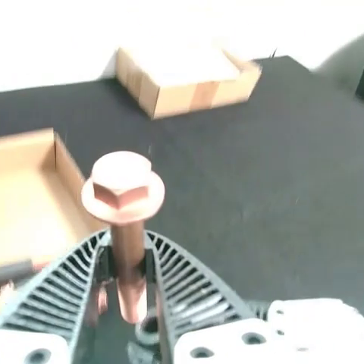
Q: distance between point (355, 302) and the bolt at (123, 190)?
approx 30.7 cm
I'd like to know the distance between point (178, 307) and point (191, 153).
The distance is about 37.1 cm.
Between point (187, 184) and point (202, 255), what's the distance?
9.9 cm
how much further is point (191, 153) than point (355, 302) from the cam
Point (191, 153) is 13.0 cm farther back.
